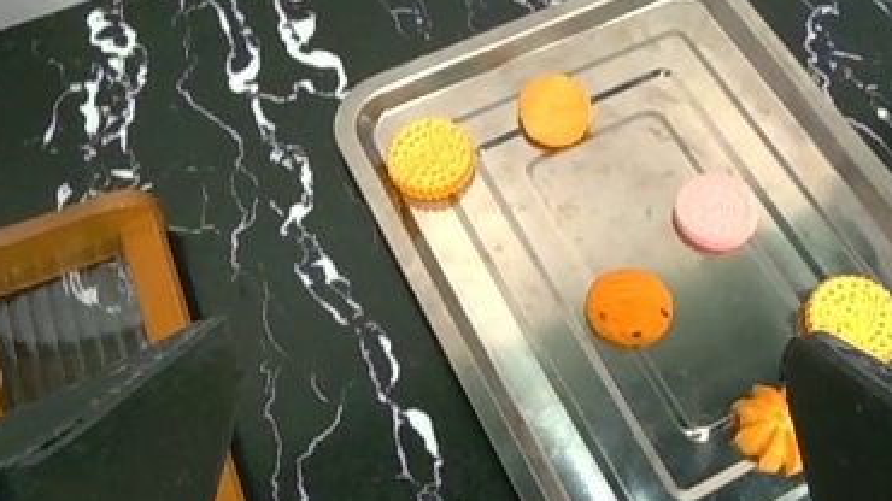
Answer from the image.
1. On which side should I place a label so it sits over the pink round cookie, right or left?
Right.
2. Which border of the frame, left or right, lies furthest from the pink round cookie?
Left.
